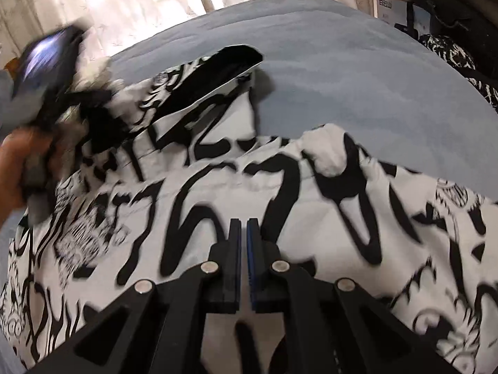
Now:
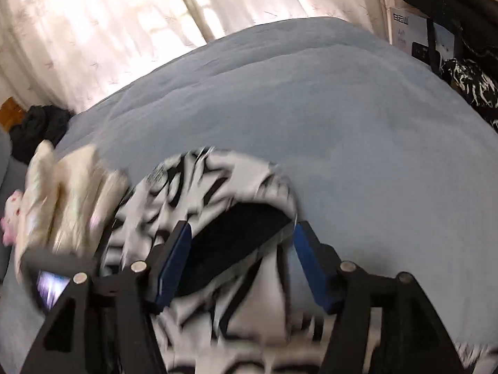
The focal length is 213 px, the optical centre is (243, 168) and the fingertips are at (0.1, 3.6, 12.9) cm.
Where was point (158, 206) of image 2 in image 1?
[157, 92]
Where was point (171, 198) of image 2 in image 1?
[168, 86]
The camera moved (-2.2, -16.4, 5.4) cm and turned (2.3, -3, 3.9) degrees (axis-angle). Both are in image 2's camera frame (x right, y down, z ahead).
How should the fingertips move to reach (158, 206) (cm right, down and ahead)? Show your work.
Same point in image 1: (157, 92)
Lens distortion: too large to triangulate
Depth ≈ 28.6 cm
Right of the camera ≈ -12.1 cm
Down from the camera ≈ 5.5 cm
Offset = (right, down, depth) - fingertips = (-12.1, 5.5, 28.6) - (0.1, 3.6, 12.9) = (-12.2, 1.9, 15.7) cm
Would the fingertips close on that exact spot? no
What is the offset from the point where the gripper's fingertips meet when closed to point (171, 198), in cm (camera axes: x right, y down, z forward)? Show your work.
Same point in image 1: (168, 86)
Lens distortion: too large to triangulate
Depth ≈ 28.6 cm
Right of the camera ≈ -10.1 cm
Down from the camera ≈ 4.2 cm
Offset = (right, down, depth) - fingertips = (-10.1, 4.2, 28.6) - (0.1, 3.6, 12.9) = (-10.2, 0.6, 15.7) cm
Would the fingertips close on that exact spot? no
